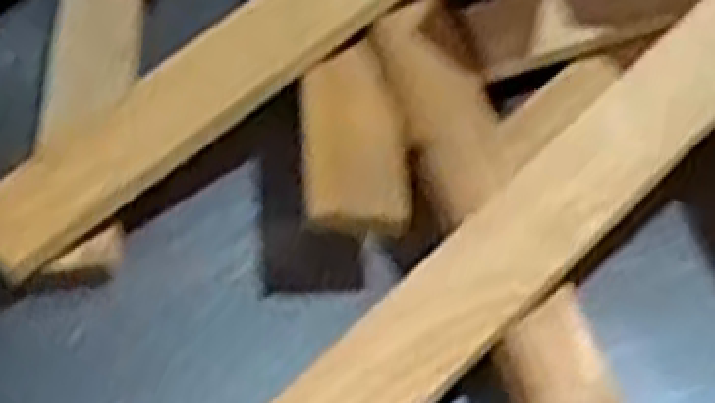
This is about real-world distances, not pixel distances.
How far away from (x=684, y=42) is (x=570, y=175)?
0.320 ft

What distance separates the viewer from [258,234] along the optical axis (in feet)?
2.348

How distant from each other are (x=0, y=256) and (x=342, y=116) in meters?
0.191

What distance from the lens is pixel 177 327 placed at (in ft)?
2.188

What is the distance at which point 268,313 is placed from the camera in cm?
70.5

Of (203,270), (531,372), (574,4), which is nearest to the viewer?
(531,372)

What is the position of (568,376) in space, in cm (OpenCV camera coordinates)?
(10.0, 8.3, 61.8)

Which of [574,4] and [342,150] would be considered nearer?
[342,150]

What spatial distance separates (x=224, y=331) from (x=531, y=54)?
29.1 centimetres

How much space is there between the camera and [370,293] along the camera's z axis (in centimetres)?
70.9

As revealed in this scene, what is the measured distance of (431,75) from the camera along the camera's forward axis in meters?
0.725

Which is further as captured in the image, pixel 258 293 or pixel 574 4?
pixel 574 4

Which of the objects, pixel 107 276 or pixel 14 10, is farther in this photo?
pixel 14 10

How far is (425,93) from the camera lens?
2.358 ft

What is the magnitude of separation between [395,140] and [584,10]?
0.194 metres

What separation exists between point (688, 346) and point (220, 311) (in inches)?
9.56

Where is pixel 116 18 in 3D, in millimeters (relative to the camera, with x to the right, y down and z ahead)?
(-150, -114, 822)

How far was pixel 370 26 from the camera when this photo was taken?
0.733m

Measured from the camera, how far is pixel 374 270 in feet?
2.313

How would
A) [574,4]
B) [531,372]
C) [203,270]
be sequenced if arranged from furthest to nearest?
[574,4]
[203,270]
[531,372]

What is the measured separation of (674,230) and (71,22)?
1.278ft

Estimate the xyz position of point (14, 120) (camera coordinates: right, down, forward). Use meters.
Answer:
(-0.198, -0.046, 0.759)

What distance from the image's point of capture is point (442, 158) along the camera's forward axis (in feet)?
2.322
